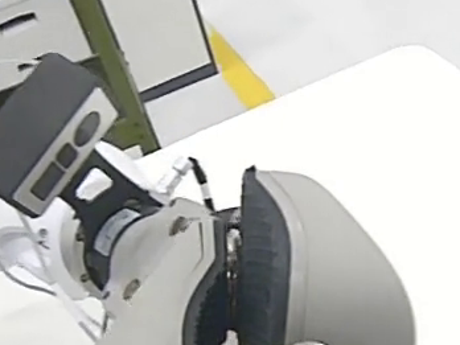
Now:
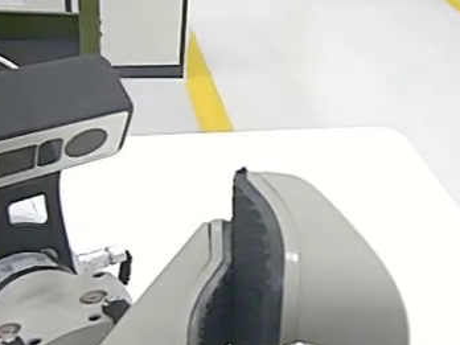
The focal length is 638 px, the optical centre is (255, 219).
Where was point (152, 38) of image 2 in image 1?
[179, 48]
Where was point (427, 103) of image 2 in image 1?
out of view
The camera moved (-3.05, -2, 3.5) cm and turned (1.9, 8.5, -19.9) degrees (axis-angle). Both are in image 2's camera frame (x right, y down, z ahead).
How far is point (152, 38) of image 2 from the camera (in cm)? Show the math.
Match in image 1: (179, 48)
Lens distortion: small
With the camera's turn undone = (179, 48) rotated by (-1.9, -8.5, 19.9) degrees = (145, 34)
Shift in x = 145 - 152 = -7 px, too small to triangulate
Depth ≈ 214.6 cm
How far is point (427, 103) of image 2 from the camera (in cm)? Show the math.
Match in image 1: out of view, so can't triangulate
Depth ≈ 222.2 cm
